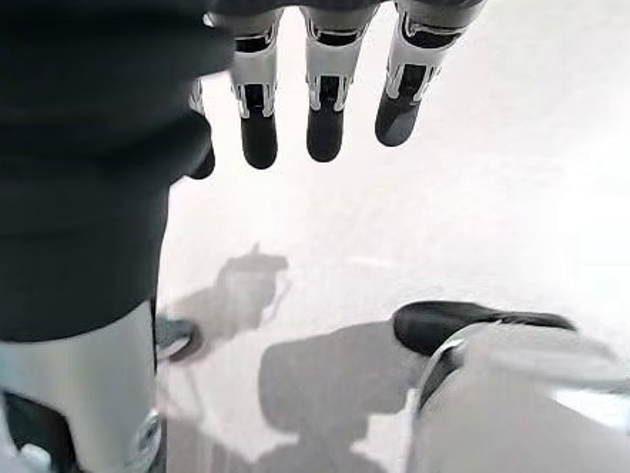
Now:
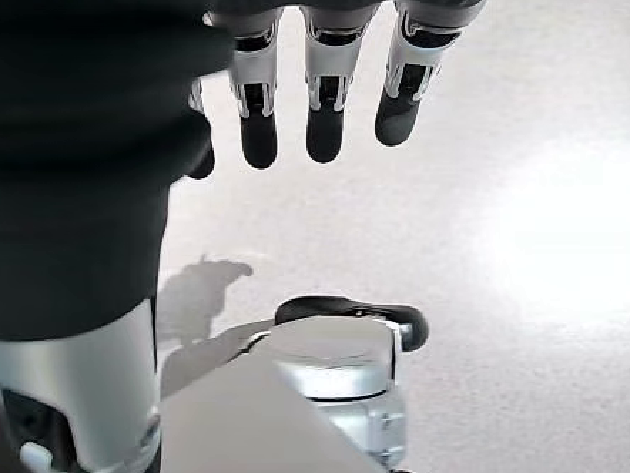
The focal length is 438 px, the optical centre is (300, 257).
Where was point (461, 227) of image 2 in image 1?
[623, 224]
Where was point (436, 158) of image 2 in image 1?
[593, 145]
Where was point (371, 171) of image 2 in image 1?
[510, 162]
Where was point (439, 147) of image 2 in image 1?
[596, 132]
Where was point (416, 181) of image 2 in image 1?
[567, 172]
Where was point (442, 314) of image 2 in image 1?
[598, 323]
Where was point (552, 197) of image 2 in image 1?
out of view
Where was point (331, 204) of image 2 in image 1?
[461, 199]
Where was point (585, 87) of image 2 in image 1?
out of view
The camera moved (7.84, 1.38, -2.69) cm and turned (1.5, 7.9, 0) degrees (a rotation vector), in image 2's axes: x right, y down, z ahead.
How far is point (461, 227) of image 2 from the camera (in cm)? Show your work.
Match in image 1: (623, 224)
Lens distortion: small
With the camera's turn undone = (623, 224) rotated by (-1.5, -7.9, 0) degrees = (537, 238)
Disparity in x = 537 − 461 = 76 px
Pixels from centre = 537 − 300 = 237 px
Depth = (focal length × move right − pixels from centre × move ahead) / disparity = (438 × 7.84 − 237 × (-2.69)) / 76 = (3433.92 − (-637.53)) / 76 = 4071.45 / 76 = 53.6 cm
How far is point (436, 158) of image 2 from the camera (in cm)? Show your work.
Match in image 1: (593, 145)
Lens distortion: small
With the camera's turn undone = (593, 145) rotated by (-1.5, -7.9, 0) degrees = (511, 165)
Disparity in x = 511 − 436 = 75 px
Pixels from centre = 511 − 300 = 211 px
Depth = (focal length × move right − pixels from centre × move ahead) / disparity = (438 × 7.84 − 211 × (-2.69)) / 75 = (3433.92 − (-567.59)) / 75 = 4001.51 / 75 = 53.4 cm
